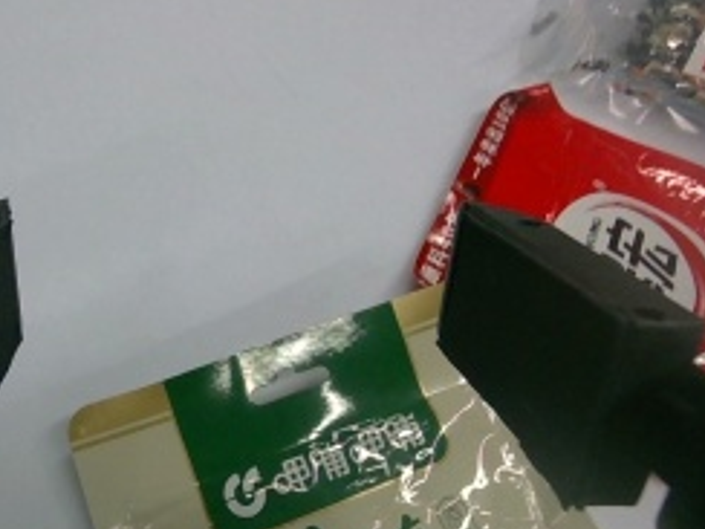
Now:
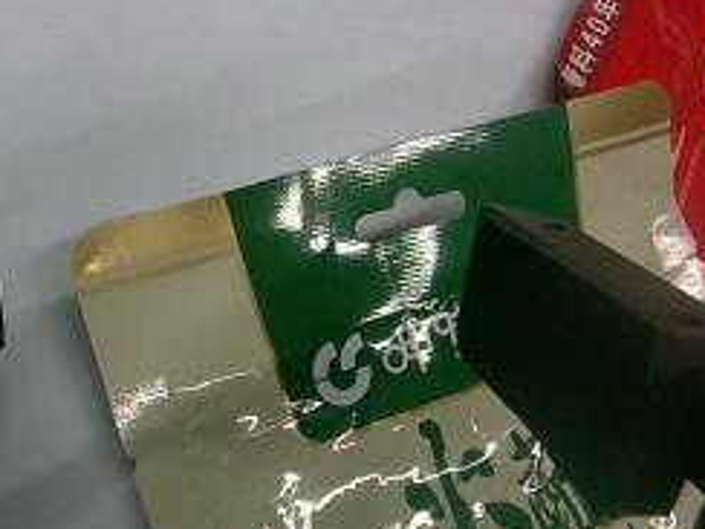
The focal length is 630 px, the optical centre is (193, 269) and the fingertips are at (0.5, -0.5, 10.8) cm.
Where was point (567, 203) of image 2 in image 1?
[406, 367]
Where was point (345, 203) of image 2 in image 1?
[244, 380]
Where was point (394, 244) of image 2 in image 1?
[281, 403]
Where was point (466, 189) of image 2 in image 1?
[329, 363]
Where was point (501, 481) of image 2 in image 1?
out of view
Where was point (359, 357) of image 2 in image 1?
[256, 482]
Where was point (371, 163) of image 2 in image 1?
[264, 350]
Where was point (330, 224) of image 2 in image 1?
[235, 394]
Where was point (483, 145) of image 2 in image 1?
[341, 332]
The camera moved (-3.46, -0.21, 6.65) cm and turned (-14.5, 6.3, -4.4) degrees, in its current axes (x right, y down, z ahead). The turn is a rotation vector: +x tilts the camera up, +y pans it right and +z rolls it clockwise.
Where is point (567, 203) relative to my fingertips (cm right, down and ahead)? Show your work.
Same point in image 1: (406, 367)
Lens distortion: small
Without the rotation = (406, 367) rotated by (14.5, -6.3, 4.4) degrees = (328, 219)
Parallax in x = 328 - 567 = -239 px
Pixels from centre = 328 - 193 = 135 px
Depth = (focal length * move right - pixels from centre * move ahead) / parallax = (630 * (-3.46) - 135 * 6.65) / (-239) = (-2179.8 - 897.75) / (-239) = -3077.55 / (-239) = 12.9 cm
Right of the camera = (x - centre x) * depth / focal length = (567 - 193) * 12.9 / 630 = 7.7 cm
Down from the camera = (y - centre y) * depth / focal length = (203 - 269) * 12.9 / 630 = -1.4 cm
From the fingertips = (right, down, depth) - fingertips = (7.7, -1.4, 12.9) - (0.5, -0.5, 10.8) = (7.2, -0.9, 2.1) cm
If I closed now, would that point be between the fingertips? no
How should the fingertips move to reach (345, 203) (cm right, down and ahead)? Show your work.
Same point in image 1: (244, 380)
Lens distortion: small
Without the rotation = (244, 380) rotated by (14.5, -6.3, 4.4) degrees = (172, 220)
Parallax in x = 172 - 345 = -173 px
Pixels from centre = 172 - 193 = -21 px
Depth = (focal length * move right - pixels from centre * move ahead) / parallax = (630 * (-3.46) - (-21) * 6.65) / (-173) = (-2179.8 - (-139.65)) / (-173) = -2040.15 / (-173) = 11.8 cm
Right of the camera = (x - centre x) * depth / focal length = (345 - 193) * 11.8 / 630 = 2.8 cm
Down from the camera = (y - centre y) * depth / focal length = (203 - 269) * 11.8 / 630 = -1.2 cm
From the fingertips = (right, down, depth) - fingertips = (2.8, -1.2, 11.8) - (0.5, -0.5, 10.8) = (2.3, -0.7, 1.0) cm
If I closed now, would that point be between the fingertips? maybe
